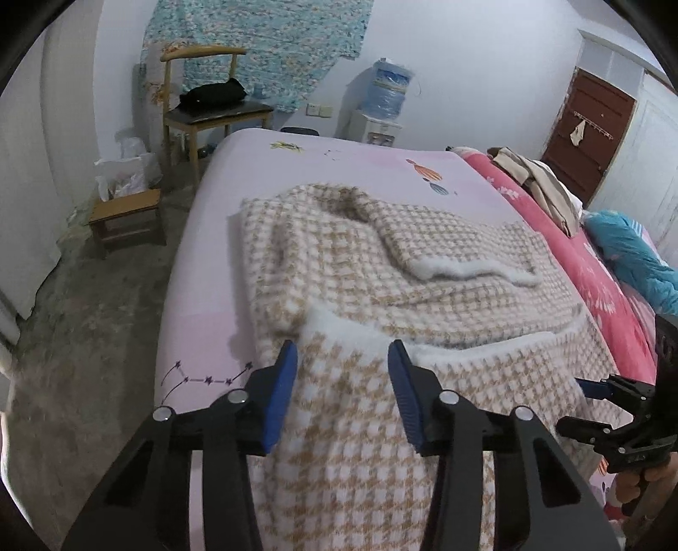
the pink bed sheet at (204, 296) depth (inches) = 7.3
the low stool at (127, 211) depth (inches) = 25.0
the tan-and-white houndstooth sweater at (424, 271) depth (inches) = 8.1
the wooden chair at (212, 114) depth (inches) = 28.8
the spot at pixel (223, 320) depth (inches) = 6.9
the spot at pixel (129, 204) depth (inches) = 25.7
